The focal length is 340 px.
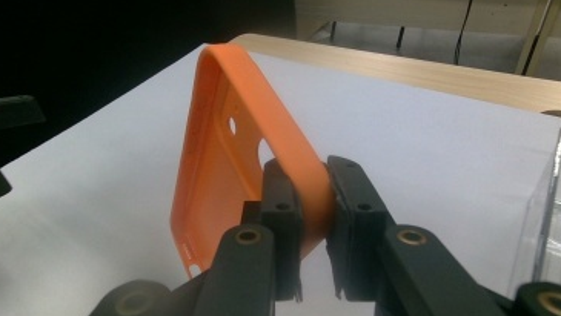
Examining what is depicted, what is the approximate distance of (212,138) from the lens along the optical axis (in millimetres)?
149

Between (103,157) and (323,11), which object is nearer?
(103,157)

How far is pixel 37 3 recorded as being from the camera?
70.1 centimetres

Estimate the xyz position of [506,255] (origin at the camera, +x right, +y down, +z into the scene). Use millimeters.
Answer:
(165, 71, 242)

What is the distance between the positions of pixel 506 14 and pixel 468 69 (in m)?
1.079

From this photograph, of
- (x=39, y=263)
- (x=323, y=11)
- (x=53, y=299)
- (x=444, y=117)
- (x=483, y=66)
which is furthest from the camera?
(x=323, y=11)

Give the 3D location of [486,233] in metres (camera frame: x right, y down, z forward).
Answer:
(0.159, 0.059, 0.257)

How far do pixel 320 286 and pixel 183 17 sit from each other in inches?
41.00

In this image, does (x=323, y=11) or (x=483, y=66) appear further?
(x=323, y=11)

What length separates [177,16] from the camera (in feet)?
3.427

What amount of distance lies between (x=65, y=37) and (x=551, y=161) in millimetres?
912

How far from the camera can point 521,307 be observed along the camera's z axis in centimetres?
5.0

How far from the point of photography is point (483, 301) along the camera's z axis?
47mm

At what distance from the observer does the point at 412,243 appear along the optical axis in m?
0.063

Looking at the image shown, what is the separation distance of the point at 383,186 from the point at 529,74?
1454mm

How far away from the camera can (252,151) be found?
115 millimetres

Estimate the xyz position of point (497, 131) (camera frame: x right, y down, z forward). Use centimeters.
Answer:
(21.7, -2.7, 33.4)

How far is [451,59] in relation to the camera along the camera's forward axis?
1620 mm

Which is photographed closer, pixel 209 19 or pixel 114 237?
pixel 114 237

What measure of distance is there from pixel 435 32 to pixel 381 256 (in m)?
2.095

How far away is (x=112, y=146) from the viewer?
43.2cm

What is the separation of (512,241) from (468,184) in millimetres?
60

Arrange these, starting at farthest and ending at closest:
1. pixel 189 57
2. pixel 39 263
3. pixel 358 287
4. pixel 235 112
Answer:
pixel 189 57 > pixel 39 263 > pixel 235 112 > pixel 358 287
